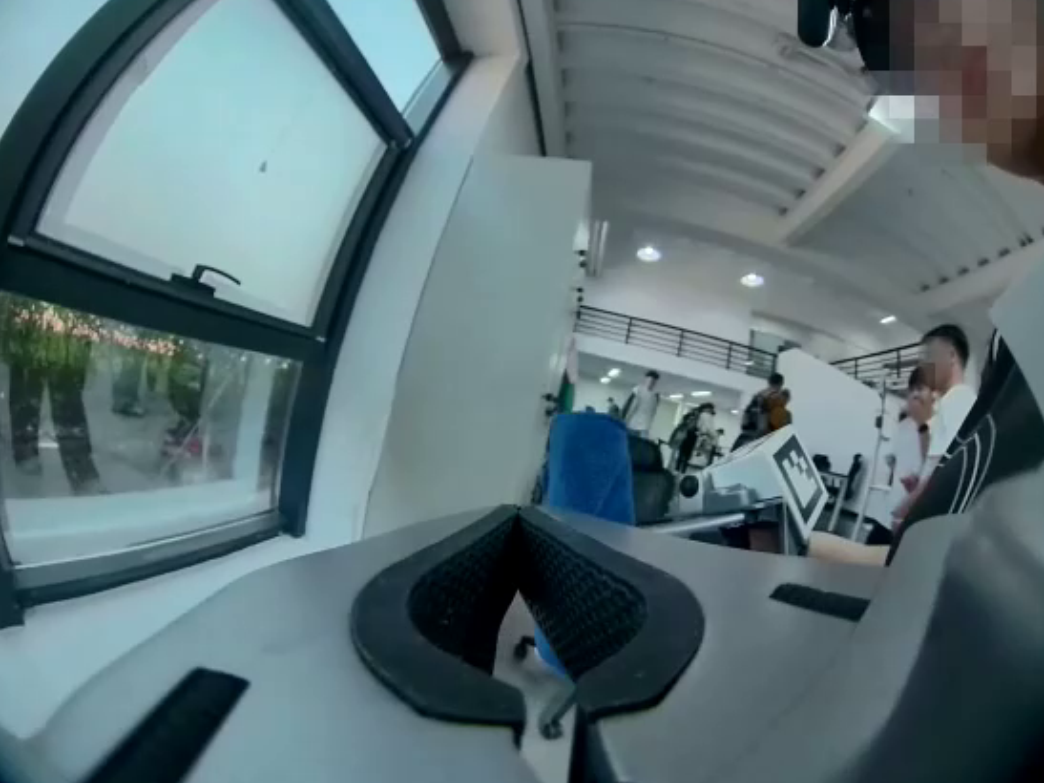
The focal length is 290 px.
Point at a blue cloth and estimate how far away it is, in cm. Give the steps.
Position in the image: (586, 461)
Edge pixels: (548, 468), (630, 468)
Size in the image = 630 - 548 = 82 px
Actual size ≈ 4.0 cm
Distance from the camera = focal length × actual size / size in the image = 290 × 4.0 / 82 = 14.1 cm
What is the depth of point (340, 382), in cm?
87.3
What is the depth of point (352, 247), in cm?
87.0
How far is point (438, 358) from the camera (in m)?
0.810
